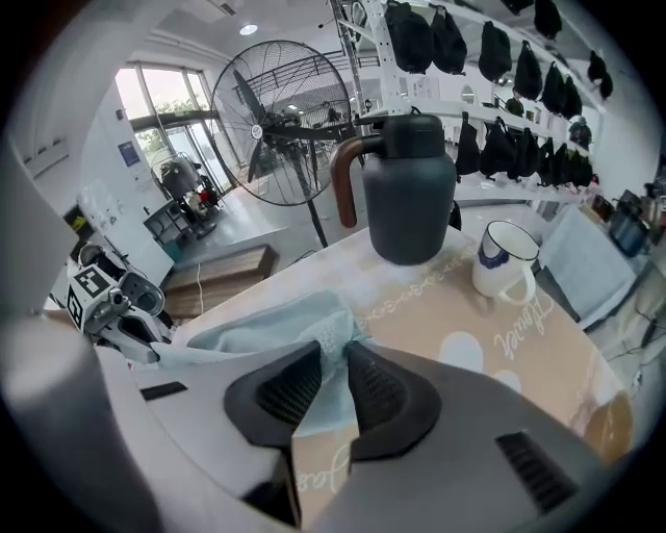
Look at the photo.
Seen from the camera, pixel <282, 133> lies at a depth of 21.4 inches.
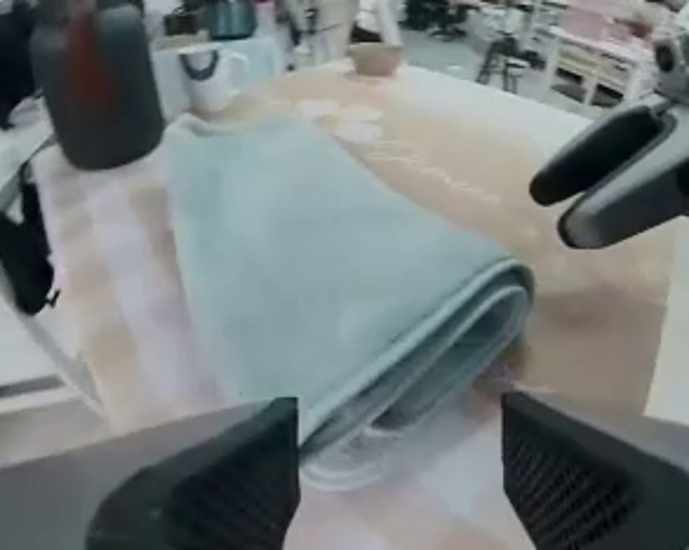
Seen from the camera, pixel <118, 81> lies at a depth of 12.7 inches.
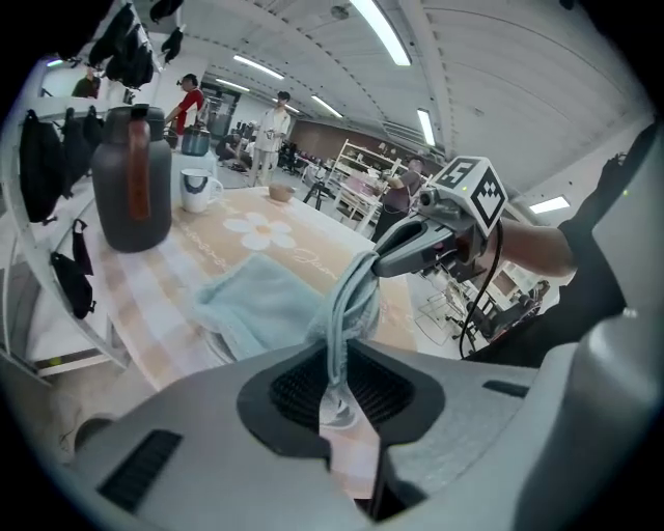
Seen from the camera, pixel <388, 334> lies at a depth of 11.3 inches.
